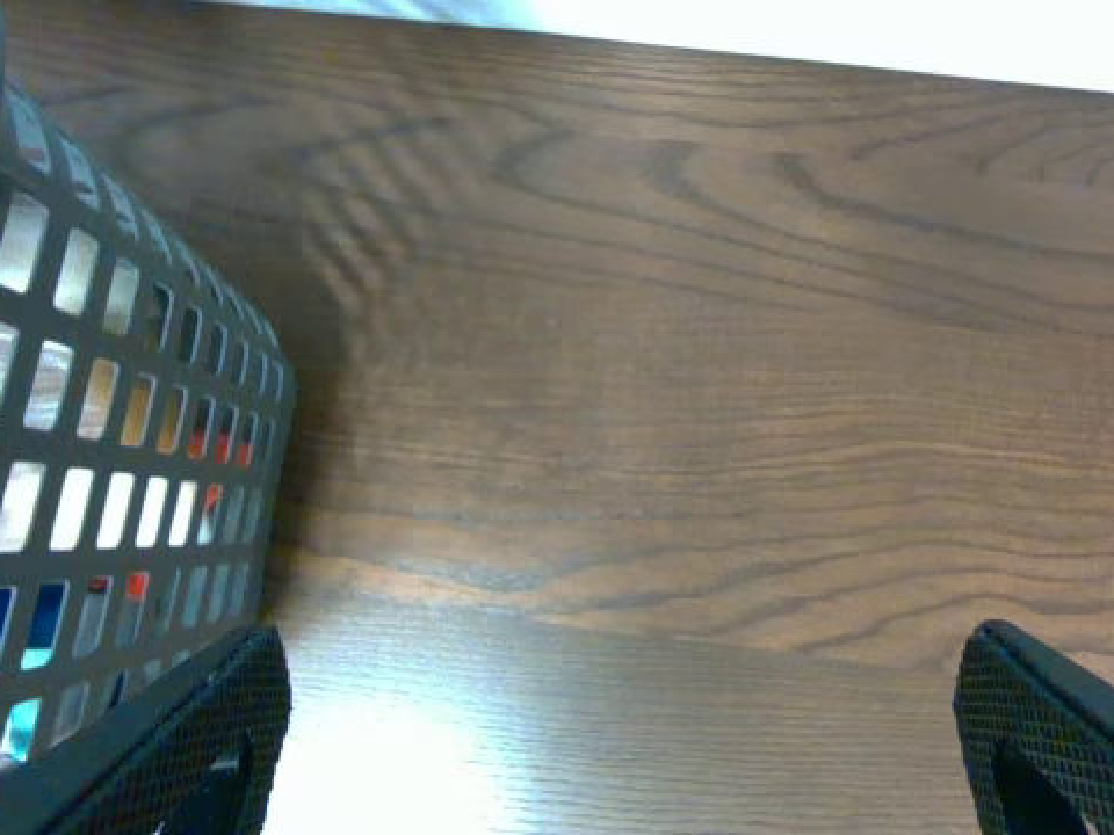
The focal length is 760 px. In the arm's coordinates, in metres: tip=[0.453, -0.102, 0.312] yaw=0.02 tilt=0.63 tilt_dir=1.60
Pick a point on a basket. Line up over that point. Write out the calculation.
Basket: pixel (96, 381)
Going straight down, the gripper lands at: (634, 596)
Offset right in the picture ≈ -0.174 m
Offset up in the picture ≈ 0.072 m
Picture right, in the arm's axes = (cos(yaw), sin(yaw)) = (cos(0.02), sin(0.02)) = (1.000, 0.020)
Picture up, in the arm's axes = (-sin(yaw), cos(yaw)) = (-0.020, 1.000)
Move = offset right · picture right + offset up · picture up = -0.174 · (1.000, 0.020) + 0.072 · (-0.020, 1.000) = (-0.175, 0.069) m
Target = tip + move = (0.453, -0.102) + (-0.175, 0.069) = (0.278, -0.033) m
Length of the move = √((-0.175)² + 0.069²) = 0.188 m
Lined up before moving (within 0.02 m)? 0.188 ≥ 0.02, so no
